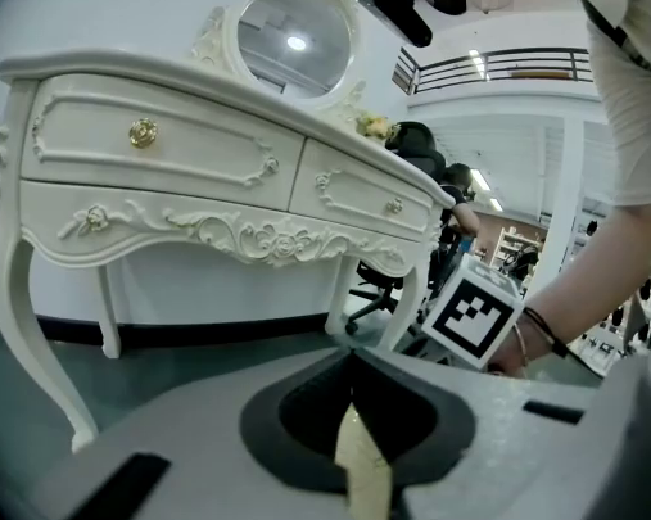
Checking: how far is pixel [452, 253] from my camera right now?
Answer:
95.5 cm
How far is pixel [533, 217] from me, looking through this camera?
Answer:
356.7 cm
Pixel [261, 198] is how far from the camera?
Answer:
26.8 cm
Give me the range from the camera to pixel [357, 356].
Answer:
9.6 cm
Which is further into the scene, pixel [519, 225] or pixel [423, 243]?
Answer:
Pixel [519, 225]
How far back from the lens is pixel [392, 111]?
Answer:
256.6 cm
